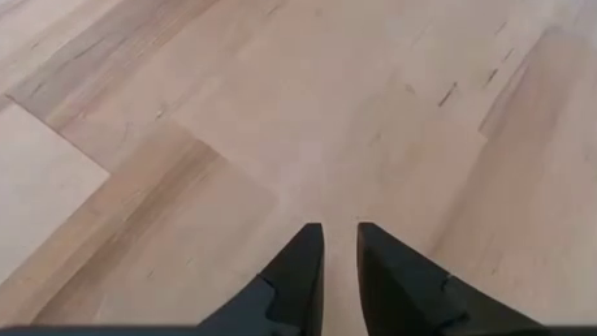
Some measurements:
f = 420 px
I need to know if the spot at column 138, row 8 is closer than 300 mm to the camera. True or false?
True
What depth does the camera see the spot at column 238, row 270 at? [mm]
124
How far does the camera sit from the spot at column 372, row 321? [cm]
9.1
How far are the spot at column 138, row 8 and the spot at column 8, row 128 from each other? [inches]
2.4
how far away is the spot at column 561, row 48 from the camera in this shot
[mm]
178
